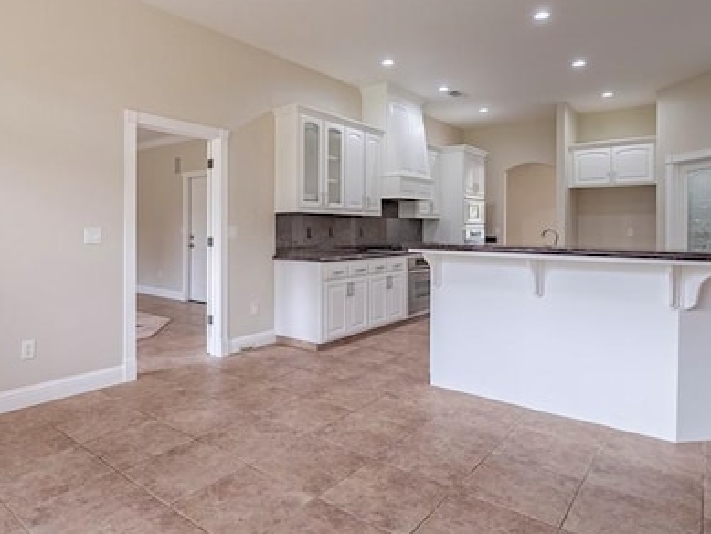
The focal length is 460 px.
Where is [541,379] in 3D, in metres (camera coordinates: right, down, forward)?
(1.23, 0.73, 3.20)

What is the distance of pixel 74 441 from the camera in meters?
2.67

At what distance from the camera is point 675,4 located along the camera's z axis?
12.4ft

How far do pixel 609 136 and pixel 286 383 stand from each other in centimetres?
674

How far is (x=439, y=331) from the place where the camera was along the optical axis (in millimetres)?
3607

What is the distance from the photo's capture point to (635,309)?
9.34 feet

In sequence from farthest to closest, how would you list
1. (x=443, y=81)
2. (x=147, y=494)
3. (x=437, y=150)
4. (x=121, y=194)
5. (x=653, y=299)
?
(x=437, y=150) → (x=443, y=81) → (x=121, y=194) → (x=653, y=299) → (x=147, y=494)

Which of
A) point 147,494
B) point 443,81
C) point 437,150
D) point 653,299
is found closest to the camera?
point 147,494

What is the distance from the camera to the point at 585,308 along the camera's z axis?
9.85 feet

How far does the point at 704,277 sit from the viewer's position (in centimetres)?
258

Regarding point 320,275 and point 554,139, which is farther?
point 554,139

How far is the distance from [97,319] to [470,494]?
289 cm

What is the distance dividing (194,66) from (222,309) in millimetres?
2280

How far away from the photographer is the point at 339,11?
382 centimetres

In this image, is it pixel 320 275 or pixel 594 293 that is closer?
pixel 594 293

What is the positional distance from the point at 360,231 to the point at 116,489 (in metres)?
4.50

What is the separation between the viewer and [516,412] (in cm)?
320

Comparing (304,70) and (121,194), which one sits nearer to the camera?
(121,194)

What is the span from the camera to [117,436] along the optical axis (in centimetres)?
276

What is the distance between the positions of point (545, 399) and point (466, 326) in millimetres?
684

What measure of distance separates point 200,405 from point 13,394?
1.24 metres

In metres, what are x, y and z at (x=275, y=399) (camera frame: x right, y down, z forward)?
(-0.59, 0.94, 3.37)

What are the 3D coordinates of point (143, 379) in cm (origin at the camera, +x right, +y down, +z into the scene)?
(-174, 90, 374)
